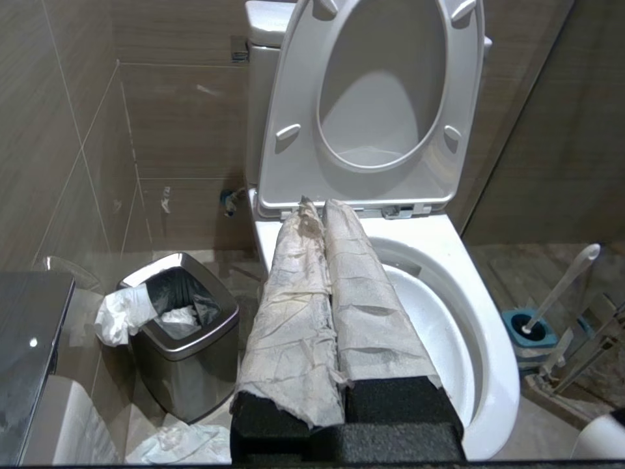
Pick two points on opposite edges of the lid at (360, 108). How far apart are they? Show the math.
Actual size ≈ 36.2 cm
Edges: (270, 108), (474, 108)
Size in the image = 474 - 270 = 204 px
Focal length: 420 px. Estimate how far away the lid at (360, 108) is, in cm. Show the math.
Distance from the camera = focal length * actual size / size in the image = 420 * 36.2 / 204 = 74.5 cm
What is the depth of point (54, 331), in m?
0.277
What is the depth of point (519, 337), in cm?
96.4
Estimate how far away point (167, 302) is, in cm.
95.7
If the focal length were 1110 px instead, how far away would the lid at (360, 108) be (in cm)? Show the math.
Distance from the camera = focal length * actual size / size in the image = 1110 * 36.2 / 204 = 197.0 cm
